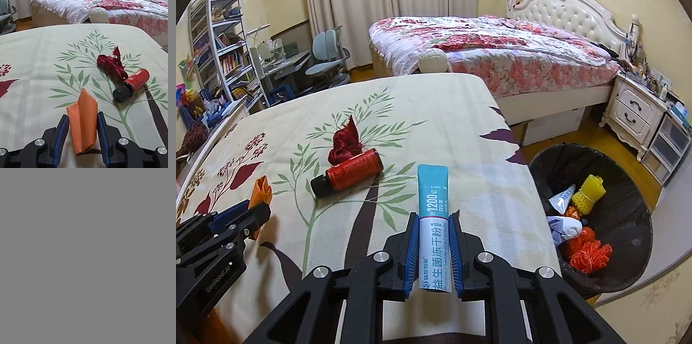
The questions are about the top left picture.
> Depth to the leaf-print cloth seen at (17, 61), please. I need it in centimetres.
23.2 cm
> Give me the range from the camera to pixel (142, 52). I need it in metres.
0.274 m
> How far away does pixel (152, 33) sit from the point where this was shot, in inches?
36.1 in
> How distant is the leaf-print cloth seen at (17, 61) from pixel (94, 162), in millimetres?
223 mm
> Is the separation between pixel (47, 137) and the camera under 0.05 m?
no
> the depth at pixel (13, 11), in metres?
1.856 m
